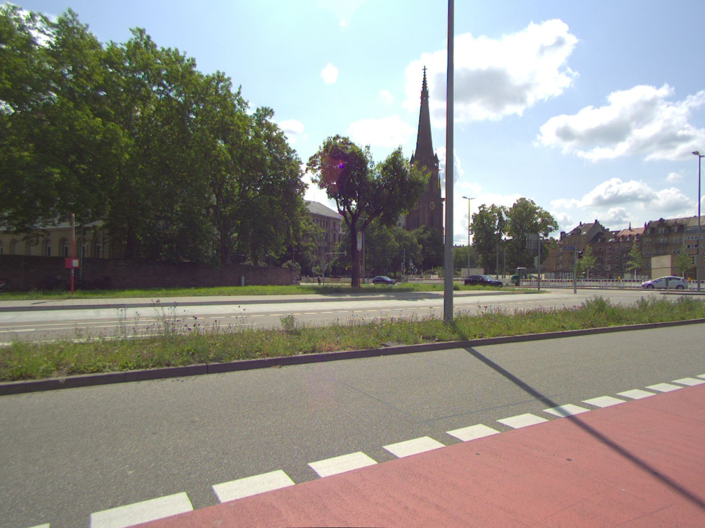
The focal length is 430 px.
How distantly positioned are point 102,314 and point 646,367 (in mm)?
14757

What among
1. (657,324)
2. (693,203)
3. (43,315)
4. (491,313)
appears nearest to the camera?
(491,313)

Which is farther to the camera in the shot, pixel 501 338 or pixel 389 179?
pixel 389 179

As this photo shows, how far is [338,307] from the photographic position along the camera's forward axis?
55.3 feet

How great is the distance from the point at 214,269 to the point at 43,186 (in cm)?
2044

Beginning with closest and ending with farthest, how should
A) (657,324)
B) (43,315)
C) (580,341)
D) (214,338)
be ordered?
(214,338) < (580,341) < (657,324) < (43,315)

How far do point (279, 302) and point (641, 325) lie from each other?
13.2 metres

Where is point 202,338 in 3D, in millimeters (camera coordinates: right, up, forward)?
(-2475, -1187, 7076)

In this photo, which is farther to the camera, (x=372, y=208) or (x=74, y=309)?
(x=372, y=208)

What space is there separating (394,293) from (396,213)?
1059 centimetres

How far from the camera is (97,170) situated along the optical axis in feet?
90.1

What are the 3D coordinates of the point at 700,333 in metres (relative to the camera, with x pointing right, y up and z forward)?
(8.17, -1.57, 10.46)

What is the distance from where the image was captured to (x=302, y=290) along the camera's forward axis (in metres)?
24.4

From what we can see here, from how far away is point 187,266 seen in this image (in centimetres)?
3915

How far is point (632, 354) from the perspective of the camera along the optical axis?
774 centimetres

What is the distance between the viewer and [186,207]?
3544 centimetres

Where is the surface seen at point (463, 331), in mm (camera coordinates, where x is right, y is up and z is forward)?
(2216, -1315, 8766)

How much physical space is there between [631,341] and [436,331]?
13.8 ft

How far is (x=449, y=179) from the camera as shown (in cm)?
989

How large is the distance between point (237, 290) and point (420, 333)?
1576 centimetres

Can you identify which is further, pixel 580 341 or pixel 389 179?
pixel 389 179

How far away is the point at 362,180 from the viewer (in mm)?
31409

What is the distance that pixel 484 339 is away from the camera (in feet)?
28.6
